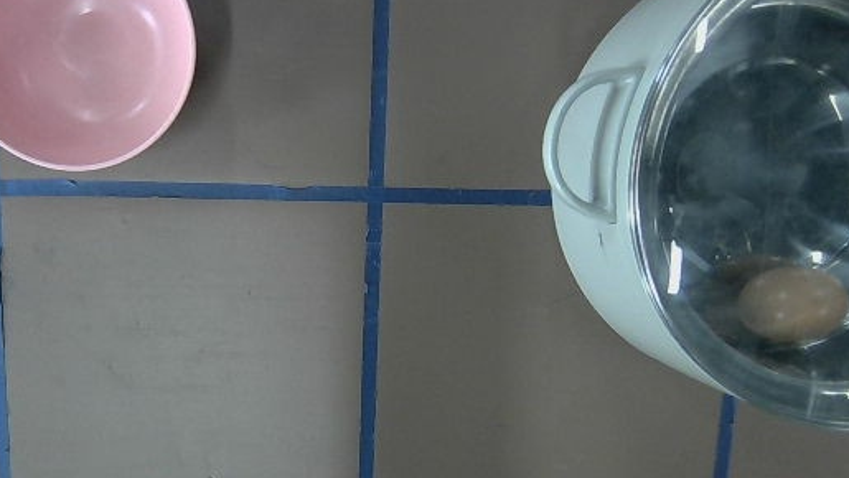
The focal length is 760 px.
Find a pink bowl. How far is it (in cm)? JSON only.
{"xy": [68, 20], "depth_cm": 45.4}
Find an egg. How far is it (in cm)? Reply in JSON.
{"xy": [788, 302], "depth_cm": 42.3}
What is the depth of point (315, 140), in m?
0.476
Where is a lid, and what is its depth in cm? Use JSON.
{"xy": [745, 160], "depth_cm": 44.7}
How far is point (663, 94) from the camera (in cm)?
34.4
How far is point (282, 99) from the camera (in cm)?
47.2
